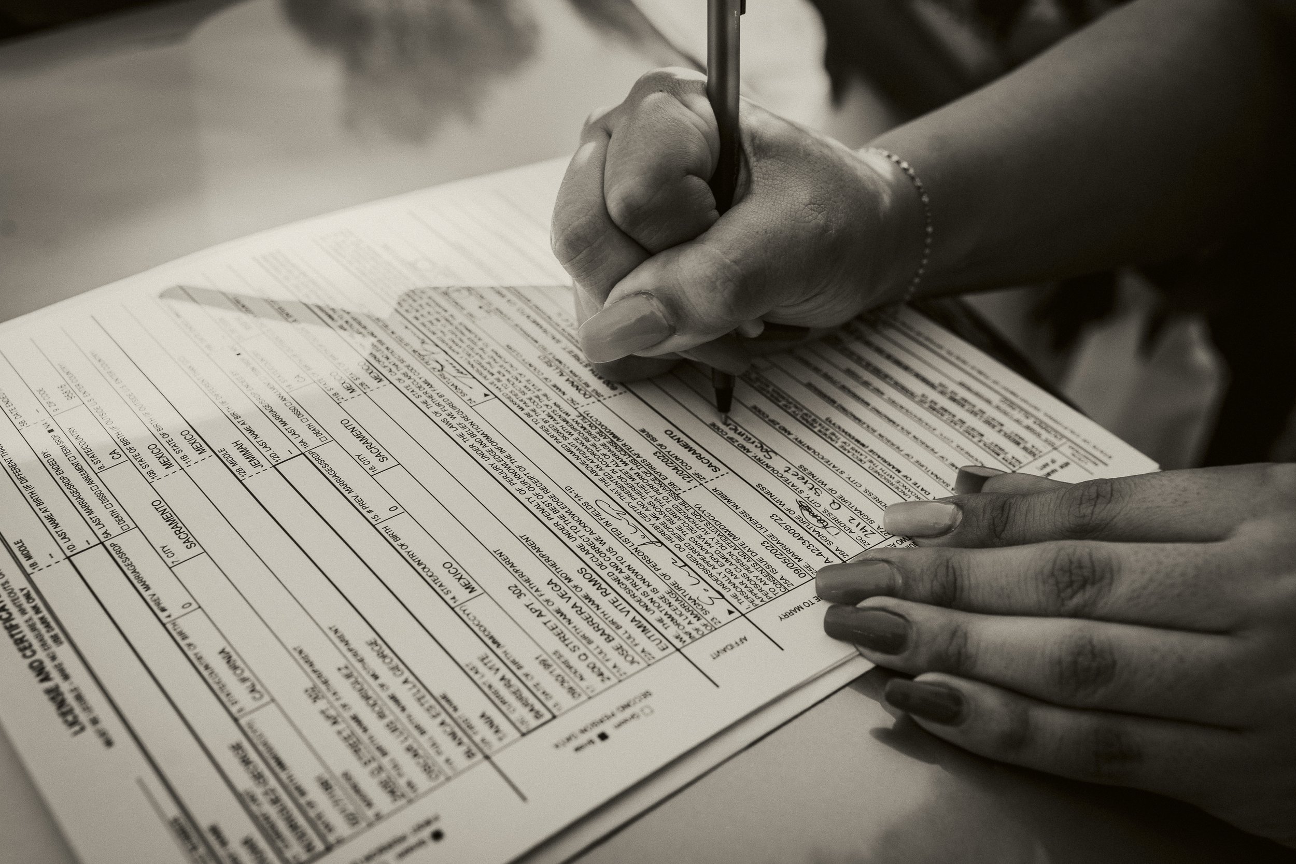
- larger camera distance the spot at (x=114, y=643) or the beaded bracelet: the beaded bracelet
- range the spot at (x=16, y=410) to the beaded bracelet near (x=926, y=216): 0.263 m
- the spot at (x=16, y=410) z distance from camera: 0.320 m
- camera range to the spot at (x=15, y=651): 0.267 m
- measured distance the spot at (x=114, y=643) to the spot at (x=15, y=651): 0.021 m
- the spot at (x=106, y=195) depth from viewpoint: 0.388 m
